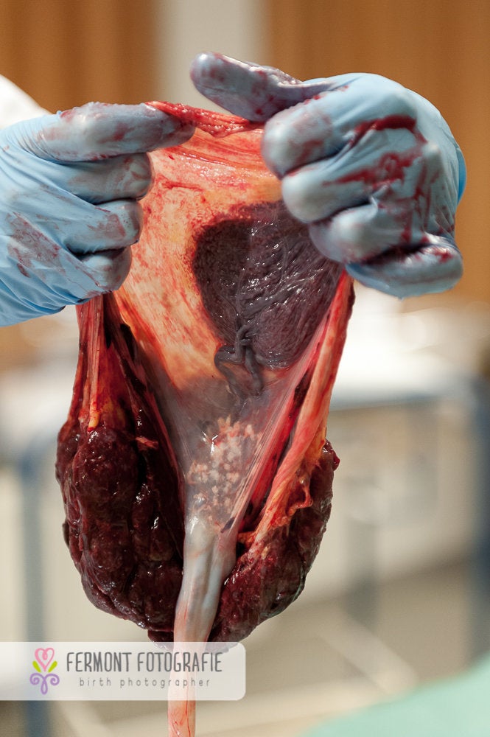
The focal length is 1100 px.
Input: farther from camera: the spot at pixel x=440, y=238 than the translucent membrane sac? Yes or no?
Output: No
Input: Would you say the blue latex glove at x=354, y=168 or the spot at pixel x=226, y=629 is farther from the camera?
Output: spot at pixel x=226, y=629
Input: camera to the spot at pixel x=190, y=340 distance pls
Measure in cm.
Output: 54.0
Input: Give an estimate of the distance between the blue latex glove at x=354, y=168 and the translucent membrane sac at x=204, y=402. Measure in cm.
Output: 17.2
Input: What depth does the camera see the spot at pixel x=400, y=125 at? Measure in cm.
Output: 41.6
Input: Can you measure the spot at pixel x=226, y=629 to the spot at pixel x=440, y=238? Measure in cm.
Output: 21.8
